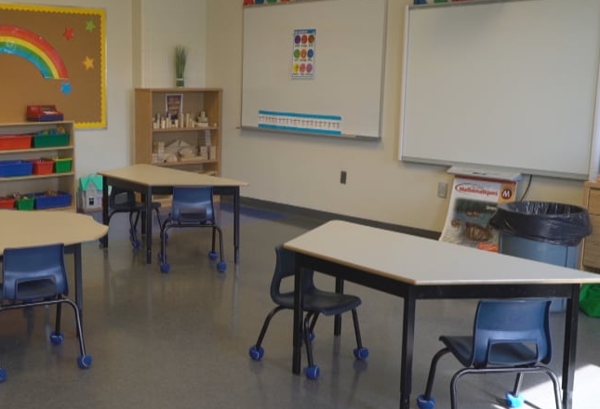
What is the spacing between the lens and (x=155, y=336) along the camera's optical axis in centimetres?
462

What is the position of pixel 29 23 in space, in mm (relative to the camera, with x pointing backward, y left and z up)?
(-8036, 2834, 1894)

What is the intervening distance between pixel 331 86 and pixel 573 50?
2652mm

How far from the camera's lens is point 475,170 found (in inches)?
268

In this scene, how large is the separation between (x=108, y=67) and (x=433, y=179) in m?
3.98

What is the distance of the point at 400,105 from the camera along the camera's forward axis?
7.37 metres

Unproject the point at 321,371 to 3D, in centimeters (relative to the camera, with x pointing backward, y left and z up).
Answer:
(-416, -12, -90)

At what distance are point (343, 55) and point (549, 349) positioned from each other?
497 cm

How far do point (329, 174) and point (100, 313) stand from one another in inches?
148

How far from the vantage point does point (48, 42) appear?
26.9 feet

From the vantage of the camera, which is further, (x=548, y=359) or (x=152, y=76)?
(x=152, y=76)

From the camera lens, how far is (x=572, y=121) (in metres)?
6.15

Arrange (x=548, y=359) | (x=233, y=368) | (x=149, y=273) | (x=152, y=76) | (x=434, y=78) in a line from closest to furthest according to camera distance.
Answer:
(x=548, y=359) → (x=233, y=368) → (x=149, y=273) → (x=434, y=78) → (x=152, y=76)

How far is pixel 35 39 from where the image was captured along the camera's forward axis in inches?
319

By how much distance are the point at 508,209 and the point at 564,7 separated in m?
1.74

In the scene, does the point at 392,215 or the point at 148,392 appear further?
the point at 392,215

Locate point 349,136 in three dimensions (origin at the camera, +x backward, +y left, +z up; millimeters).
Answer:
(-7890, -502, 696)

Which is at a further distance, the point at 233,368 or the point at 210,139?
the point at 210,139

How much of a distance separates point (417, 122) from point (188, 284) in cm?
281

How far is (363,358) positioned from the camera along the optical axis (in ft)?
14.3

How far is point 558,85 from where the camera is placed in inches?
244

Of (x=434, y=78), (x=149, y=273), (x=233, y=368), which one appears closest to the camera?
(x=233, y=368)

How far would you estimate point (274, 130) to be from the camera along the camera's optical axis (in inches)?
344
